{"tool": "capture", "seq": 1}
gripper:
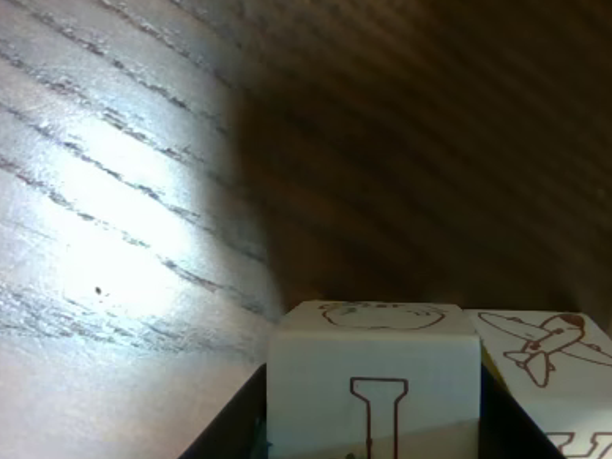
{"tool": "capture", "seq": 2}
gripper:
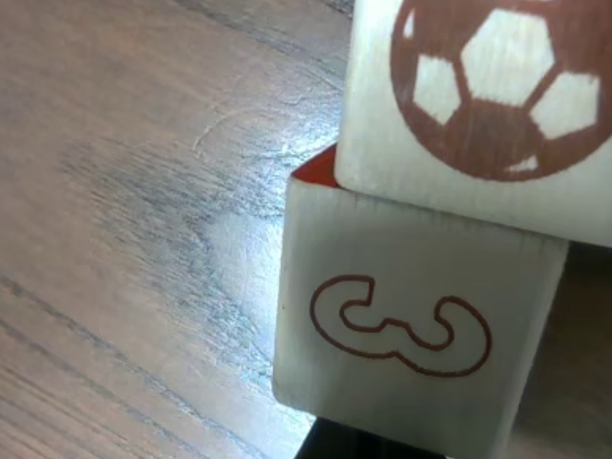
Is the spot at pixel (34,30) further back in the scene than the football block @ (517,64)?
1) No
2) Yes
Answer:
2
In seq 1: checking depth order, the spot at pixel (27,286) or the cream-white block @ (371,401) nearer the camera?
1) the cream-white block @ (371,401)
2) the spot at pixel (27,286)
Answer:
1
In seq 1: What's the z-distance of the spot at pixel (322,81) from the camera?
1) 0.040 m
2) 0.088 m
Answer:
2
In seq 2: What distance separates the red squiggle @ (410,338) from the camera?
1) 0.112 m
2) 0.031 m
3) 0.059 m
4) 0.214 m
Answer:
3
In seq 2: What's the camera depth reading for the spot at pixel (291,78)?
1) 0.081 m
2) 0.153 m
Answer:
1
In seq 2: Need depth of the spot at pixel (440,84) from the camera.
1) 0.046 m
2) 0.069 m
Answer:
1
